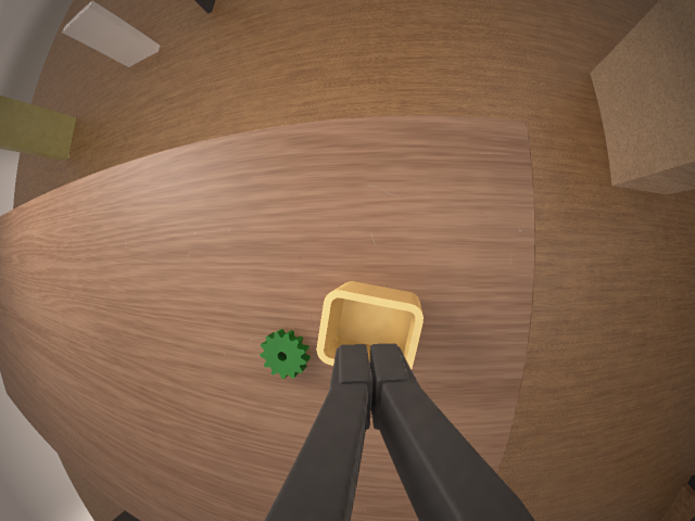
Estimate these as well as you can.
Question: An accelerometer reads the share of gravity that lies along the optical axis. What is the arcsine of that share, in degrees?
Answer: 78

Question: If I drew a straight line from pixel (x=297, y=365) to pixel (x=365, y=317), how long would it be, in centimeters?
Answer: 7.8

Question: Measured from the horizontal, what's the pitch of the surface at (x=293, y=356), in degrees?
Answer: 0

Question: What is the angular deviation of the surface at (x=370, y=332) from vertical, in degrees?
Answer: 90

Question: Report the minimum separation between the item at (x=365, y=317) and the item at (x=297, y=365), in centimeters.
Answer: 2.8

